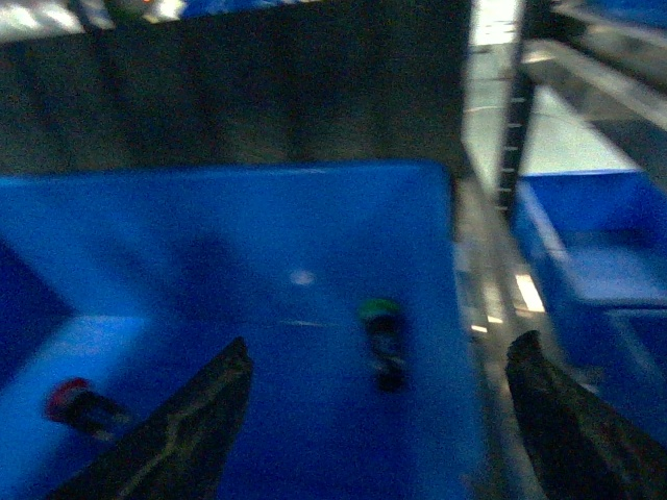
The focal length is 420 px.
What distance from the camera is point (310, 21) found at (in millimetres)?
278

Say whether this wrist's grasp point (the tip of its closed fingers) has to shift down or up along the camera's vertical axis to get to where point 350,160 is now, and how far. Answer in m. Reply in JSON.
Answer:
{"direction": "up", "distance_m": 0.097}

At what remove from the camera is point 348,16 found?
0.892ft

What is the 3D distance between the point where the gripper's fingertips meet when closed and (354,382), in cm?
26.5

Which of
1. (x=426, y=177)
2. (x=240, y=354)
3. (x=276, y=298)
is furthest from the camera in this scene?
(x=276, y=298)

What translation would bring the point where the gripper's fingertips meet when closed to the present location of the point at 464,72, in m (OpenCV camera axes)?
(0.077, -0.148, 0.178)

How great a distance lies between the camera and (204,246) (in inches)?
15.02

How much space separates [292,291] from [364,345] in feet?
0.276

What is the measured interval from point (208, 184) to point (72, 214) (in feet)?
0.494

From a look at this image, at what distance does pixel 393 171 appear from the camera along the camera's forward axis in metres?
0.303

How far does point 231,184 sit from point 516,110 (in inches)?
21.56

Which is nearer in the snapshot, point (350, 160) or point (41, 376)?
point (350, 160)

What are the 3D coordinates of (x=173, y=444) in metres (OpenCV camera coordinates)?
(-0.026, 0.030, 0.066)

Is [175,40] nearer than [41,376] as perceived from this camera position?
Yes

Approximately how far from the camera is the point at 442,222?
24.7cm

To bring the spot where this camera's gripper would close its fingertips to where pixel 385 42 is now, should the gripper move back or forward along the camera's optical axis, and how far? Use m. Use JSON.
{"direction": "forward", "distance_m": 0.175}

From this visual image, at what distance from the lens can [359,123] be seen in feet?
1.013

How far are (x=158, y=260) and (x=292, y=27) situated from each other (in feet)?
0.811

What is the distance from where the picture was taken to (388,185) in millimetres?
310

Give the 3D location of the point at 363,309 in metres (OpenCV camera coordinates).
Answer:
(0.024, 0.048, 0.383)

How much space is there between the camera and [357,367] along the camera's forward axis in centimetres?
36.4

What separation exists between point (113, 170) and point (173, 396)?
13.86 inches

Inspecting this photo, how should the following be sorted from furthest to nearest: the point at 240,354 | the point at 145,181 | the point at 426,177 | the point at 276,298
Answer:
the point at 276,298 > the point at 145,181 > the point at 426,177 > the point at 240,354

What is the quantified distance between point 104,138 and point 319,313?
244 mm

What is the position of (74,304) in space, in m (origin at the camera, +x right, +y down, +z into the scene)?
(-0.295, 0.054, 0.469)

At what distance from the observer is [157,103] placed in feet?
1.081

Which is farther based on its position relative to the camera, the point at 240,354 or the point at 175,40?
the point at 175,40
